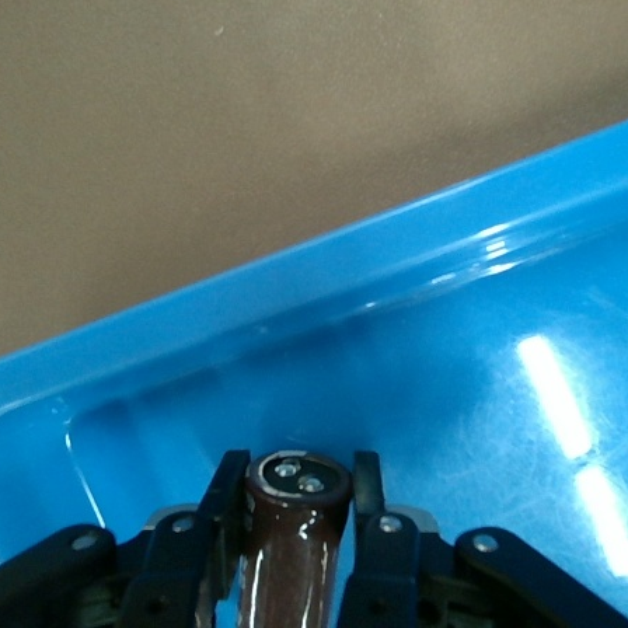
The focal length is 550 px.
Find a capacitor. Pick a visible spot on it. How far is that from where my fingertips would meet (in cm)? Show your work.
Where the fingertips would meet: at (299, 502), depth ≈ 16.4 cm
Capacitor: at (290, 545), depth ≈ 13.4 cm
Forward = object depth - fingertip depth = 13.4 - 16.4 = -3.0 cm
Right of the fingertips ≈ 0.0 cm
Down from the fingertips ≈ -0.1 cm
Straight-line distance = √(forward² + right² + down²) = √((-3.0)² + 0.0² + (-0.1)²) = 3.0 cm
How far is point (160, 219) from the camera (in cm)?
15.9
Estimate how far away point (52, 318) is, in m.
0.167
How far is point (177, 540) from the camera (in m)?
0.113
